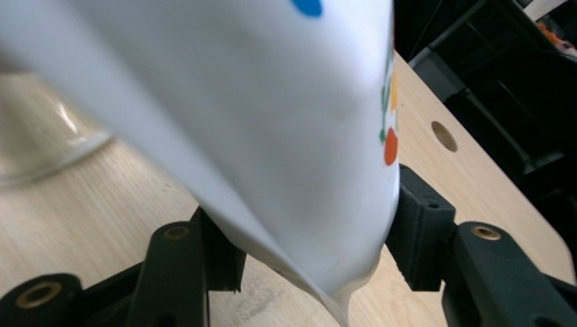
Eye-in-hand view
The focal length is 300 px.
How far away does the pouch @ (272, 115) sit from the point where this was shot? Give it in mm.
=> I'd say 52 mm.
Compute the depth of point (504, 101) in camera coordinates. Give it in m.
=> Point (504, 101) sits about 1.206 m away.
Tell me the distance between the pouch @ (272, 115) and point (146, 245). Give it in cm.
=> It's about 11.6 cm.
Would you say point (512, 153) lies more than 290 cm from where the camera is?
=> no
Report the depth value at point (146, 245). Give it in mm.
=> Somewhere near 137 mm.
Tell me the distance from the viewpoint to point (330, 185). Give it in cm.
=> Somewhere near 6.3 cm.
